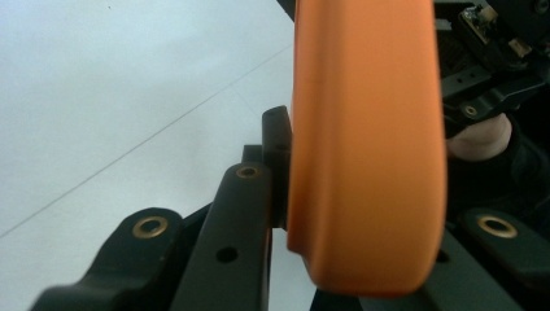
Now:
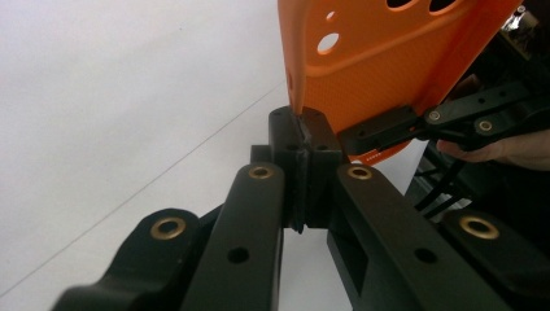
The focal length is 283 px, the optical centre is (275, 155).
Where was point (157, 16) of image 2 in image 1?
out of view
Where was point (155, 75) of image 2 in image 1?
[70, 58]
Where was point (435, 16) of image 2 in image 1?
moved
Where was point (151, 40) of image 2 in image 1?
[66, 13]
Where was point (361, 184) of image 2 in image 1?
on the gripper
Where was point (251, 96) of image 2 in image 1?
[193, 98]
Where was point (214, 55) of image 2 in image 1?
[151, 45]
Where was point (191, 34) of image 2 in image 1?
[122, 16]
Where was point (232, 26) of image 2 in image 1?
[173, 16]
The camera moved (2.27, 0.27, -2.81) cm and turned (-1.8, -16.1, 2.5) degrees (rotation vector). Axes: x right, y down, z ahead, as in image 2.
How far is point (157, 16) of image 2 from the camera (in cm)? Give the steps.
In image 1: out of view, so can't triangulate
Depth ≈ 29.2 cm
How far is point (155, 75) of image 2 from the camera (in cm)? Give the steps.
In image 1: (70, 58)
Lens distortion: small
Corrected for the turn = (70, 58) rotated by (1.8, 16.1, -2.5) degrees = (168, 69)
Disparity in x = 168 - 155 = 13 px
Pixels from centre = 168 - 275 = -107 px
Depth = (focal length * move right - pixels from centre * move ahead) / disparity = (283 * 2.27 - (-107) * (-2.81)) / 13 = (642.41 - 300.67) / 13 = 341.74 / 13 = 26.3 cm
